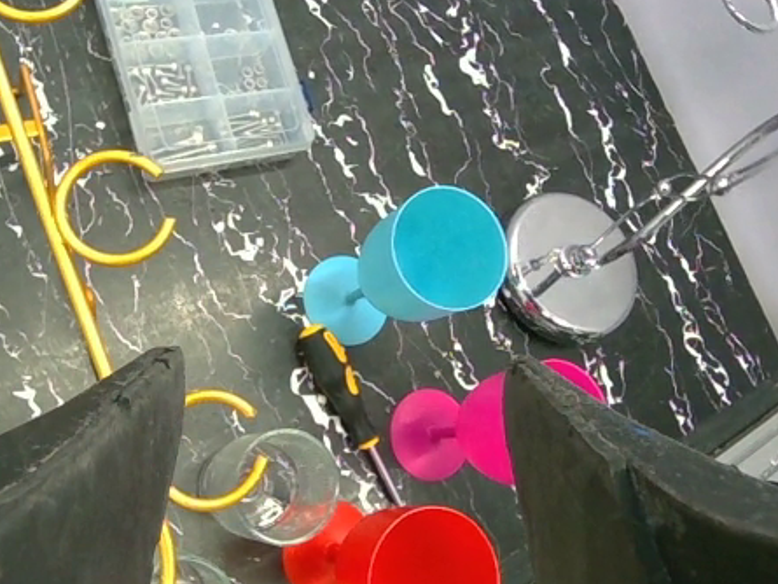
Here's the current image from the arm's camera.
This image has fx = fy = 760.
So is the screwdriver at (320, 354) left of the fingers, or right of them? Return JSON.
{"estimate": "left"}
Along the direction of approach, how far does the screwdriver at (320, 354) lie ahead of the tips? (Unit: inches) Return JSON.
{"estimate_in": 9.5}
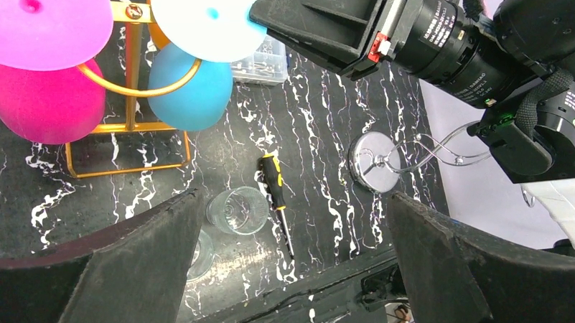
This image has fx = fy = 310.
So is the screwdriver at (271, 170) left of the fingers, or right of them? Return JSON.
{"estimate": "left"}
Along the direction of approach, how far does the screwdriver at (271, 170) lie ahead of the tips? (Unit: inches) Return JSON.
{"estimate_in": 10.3}
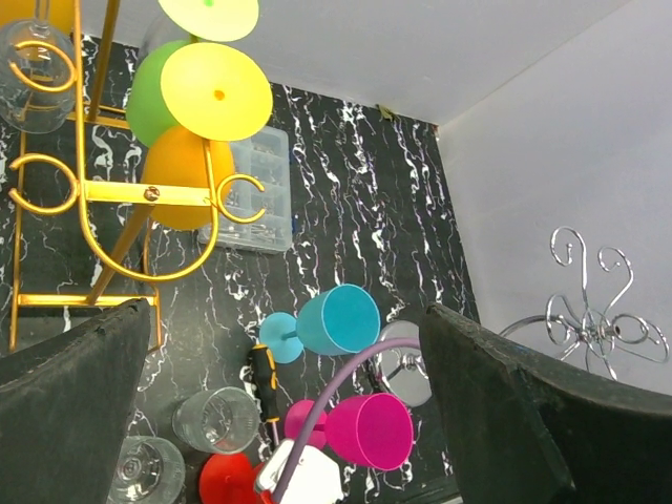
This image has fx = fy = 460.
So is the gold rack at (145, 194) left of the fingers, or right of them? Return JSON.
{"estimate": "left"}
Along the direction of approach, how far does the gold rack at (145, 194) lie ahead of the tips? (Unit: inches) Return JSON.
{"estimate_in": 4.6}
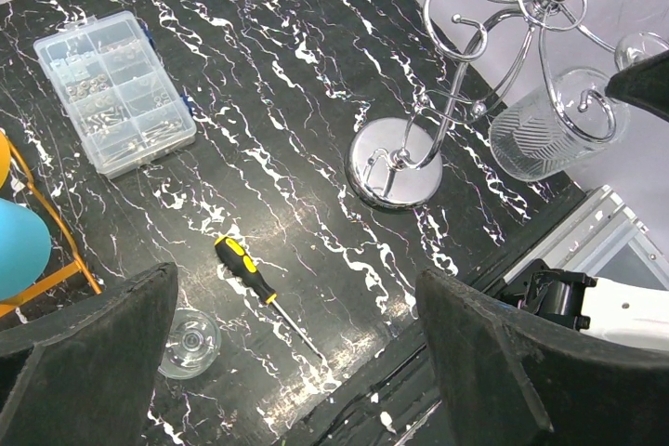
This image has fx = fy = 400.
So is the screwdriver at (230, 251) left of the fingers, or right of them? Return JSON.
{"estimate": "left"}
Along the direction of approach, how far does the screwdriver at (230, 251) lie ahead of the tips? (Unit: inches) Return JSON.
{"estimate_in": 8.5}
